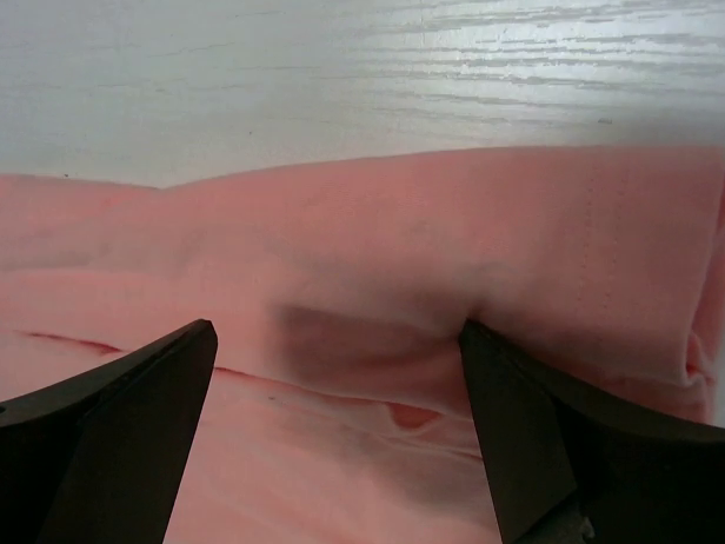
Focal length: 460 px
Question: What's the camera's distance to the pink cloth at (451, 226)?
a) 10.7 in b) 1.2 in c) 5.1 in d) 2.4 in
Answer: c)

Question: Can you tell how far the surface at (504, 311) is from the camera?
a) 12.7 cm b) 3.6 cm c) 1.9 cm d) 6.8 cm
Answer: a)

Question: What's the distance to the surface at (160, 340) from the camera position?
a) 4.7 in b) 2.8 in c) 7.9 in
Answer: a)

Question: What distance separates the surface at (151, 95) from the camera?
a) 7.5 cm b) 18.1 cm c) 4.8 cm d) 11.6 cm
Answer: b)

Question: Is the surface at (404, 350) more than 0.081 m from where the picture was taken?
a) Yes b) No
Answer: a)

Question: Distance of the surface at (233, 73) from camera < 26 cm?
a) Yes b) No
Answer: a)

